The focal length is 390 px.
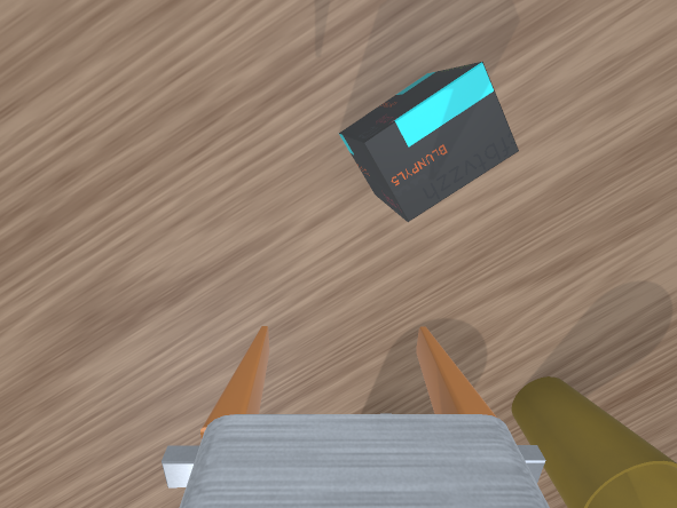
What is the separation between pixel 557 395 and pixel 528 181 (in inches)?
7.80

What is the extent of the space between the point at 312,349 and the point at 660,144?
32.5cm

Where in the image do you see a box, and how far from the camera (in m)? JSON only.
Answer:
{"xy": [431, 139], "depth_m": 0.206}

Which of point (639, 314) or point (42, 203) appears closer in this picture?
point (42, 203)

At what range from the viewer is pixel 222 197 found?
0.898ft

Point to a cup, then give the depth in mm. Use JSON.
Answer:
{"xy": [597, 459], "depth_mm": 294}

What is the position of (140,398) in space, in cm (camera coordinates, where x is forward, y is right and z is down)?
(32.0, -16.7, 12.2)

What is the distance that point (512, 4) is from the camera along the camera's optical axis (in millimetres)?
261

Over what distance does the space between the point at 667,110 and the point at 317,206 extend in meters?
0.279

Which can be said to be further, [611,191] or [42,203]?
[611,191]

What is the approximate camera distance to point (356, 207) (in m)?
0.293

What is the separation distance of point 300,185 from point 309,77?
0.072 metres

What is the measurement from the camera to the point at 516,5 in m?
0.262

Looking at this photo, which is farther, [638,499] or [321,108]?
[638,499]

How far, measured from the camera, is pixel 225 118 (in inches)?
10.08

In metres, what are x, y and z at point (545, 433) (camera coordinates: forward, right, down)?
(0.339, 0.178, 0.154)

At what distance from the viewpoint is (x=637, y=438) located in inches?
11.97

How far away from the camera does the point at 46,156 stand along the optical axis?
24.6 cm

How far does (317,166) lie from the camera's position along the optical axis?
10.92 inches
